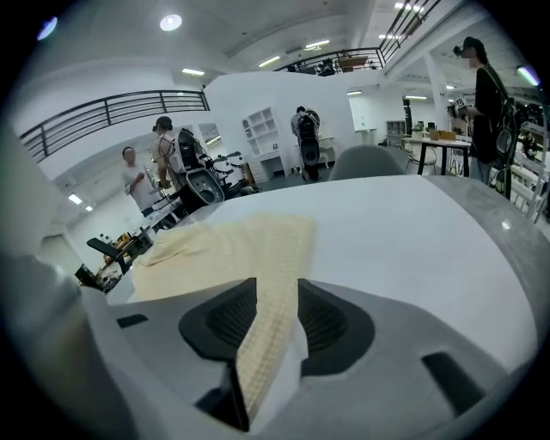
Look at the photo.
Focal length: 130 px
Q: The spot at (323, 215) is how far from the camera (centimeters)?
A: 26.0 cm
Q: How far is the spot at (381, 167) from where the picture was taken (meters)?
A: 0.482 m
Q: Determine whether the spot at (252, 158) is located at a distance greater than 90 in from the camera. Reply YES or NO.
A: YES
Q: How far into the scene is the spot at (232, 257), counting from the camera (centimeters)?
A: 22.5 cm
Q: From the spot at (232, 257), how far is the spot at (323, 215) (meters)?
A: 0.197 m
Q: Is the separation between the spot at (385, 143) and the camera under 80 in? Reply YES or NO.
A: NO
